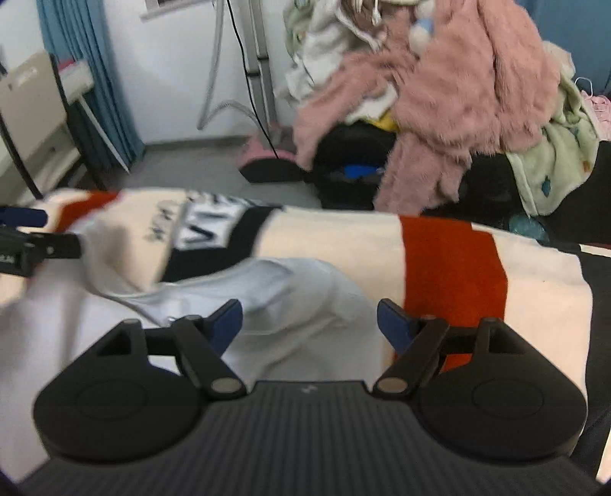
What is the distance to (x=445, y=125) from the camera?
0.523 meters

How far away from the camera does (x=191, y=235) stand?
0.757 feet

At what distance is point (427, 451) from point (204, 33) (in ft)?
4.660

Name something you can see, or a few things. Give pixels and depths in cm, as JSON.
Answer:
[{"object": "white garment", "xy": [290, 282], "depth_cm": 16.4}]

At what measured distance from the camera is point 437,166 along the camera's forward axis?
63.4 cm

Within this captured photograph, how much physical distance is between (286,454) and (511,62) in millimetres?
759

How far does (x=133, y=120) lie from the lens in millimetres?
1350

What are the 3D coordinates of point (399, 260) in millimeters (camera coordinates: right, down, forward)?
(67, 18, 206)

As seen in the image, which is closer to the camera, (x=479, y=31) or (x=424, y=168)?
(x=479, y=31)

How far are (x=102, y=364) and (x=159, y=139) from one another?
1738mm

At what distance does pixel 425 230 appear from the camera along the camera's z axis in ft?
0.736

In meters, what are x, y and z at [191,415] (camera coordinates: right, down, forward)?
(-0.024, 0.036, 0.044)

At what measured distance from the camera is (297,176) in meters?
1.118

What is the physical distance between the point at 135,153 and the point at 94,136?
1.230ft

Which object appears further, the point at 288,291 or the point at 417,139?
the point at 417,139

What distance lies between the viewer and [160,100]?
124.6 cm

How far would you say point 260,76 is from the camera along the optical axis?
2.907 feet

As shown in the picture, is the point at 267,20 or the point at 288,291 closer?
the point at 288,291
